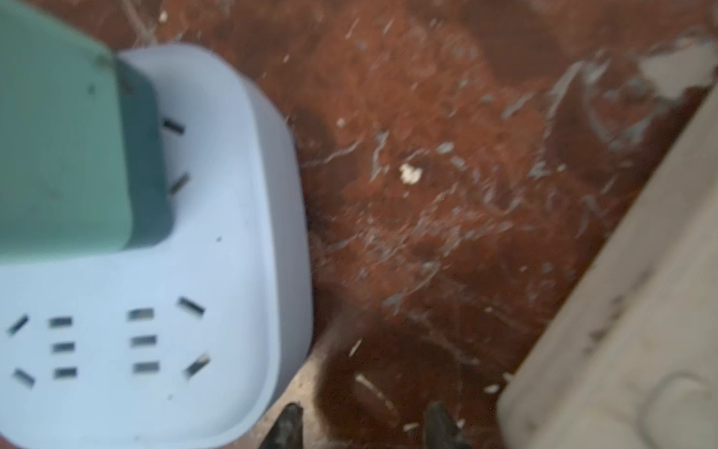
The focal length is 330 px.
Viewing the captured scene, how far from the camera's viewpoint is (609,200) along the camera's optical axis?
9.4 cm

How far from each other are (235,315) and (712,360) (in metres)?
0.100

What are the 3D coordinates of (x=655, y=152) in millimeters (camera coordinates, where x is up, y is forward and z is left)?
(19, 92, -83)

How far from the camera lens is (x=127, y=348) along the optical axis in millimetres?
84

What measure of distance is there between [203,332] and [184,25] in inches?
3.91

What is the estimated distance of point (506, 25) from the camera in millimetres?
99

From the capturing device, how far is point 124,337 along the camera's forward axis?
0.084 meters

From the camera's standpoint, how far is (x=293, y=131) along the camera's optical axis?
0.109 metres

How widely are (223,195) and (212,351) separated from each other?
0.117 feet

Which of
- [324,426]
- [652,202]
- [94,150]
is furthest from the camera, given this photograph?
[324,426]

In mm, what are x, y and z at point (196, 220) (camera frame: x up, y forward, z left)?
(1, 81, 40)

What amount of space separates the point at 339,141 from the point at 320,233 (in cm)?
2.9

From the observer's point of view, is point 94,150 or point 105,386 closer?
point 94,150

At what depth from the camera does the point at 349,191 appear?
106mm

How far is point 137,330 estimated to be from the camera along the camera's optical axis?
0.083 meters

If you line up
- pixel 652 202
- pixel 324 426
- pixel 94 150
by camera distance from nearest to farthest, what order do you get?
pixel 94 150 → pixel 652 202 → pixel 324 426

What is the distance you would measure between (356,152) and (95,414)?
3.89 inches

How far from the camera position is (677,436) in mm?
63

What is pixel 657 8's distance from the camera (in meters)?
0.092

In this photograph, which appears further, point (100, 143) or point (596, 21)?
point (596, 21)

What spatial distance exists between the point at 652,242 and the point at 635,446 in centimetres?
4.1

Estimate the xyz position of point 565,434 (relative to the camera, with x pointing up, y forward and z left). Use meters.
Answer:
(-0.041, 0.068, -0.043)
